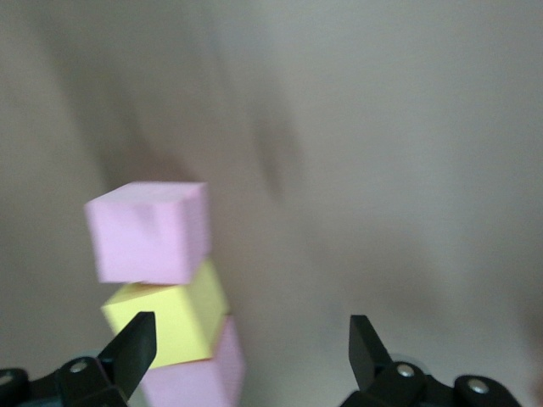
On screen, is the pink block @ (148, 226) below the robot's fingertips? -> no
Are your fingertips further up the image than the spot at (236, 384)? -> yes
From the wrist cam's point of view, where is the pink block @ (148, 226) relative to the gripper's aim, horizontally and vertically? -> left by 7.3cm and up by 4.5cm
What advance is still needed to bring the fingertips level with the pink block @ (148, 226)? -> approximately 5.5cm
